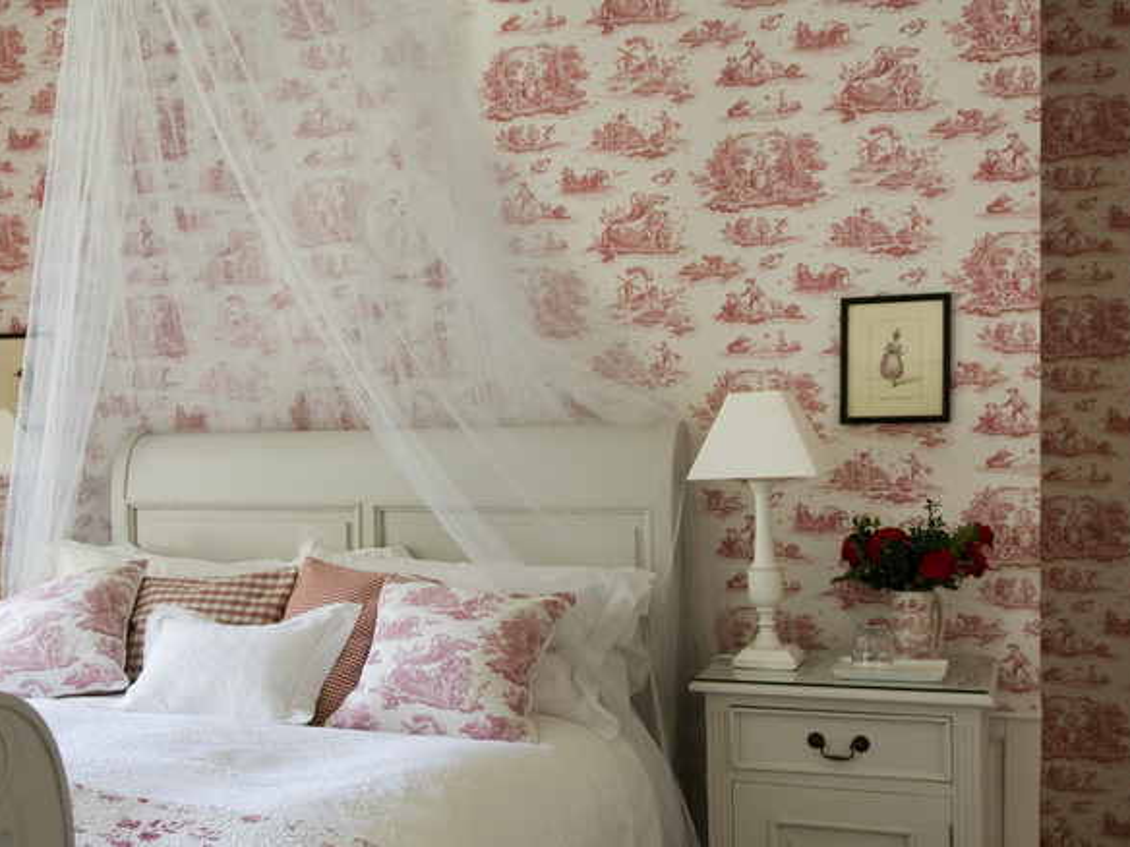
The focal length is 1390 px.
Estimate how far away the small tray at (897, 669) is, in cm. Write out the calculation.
Opposite edges: (832, 668), (947, 671)
True span ≈ 27.5 cm
Apparent span = √((947 − 832)² + (671 − 668)²) = 115 px
Depth = focal length × true span ÷ apparent span = 1390 × 27.5 ÷ 115 = 332.4 cm
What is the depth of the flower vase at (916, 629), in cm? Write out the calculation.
Opposite edges: (916, 591), (916, 659)
True span ≈ 16.8 cm
Apparent span = 659 − 591 = 68 px
Depth = focal length × true span ÷ apparent span = 1390 × 16.8 ÷ 68 = 343.4 cm
